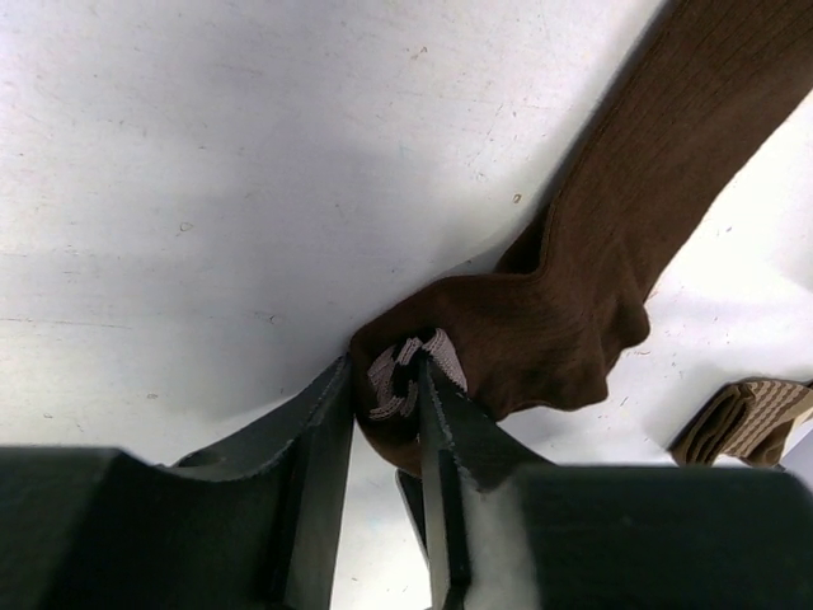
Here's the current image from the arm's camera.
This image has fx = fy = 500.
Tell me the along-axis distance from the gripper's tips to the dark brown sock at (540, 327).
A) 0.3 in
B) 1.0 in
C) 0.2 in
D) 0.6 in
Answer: B
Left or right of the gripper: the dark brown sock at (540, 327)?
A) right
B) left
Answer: A
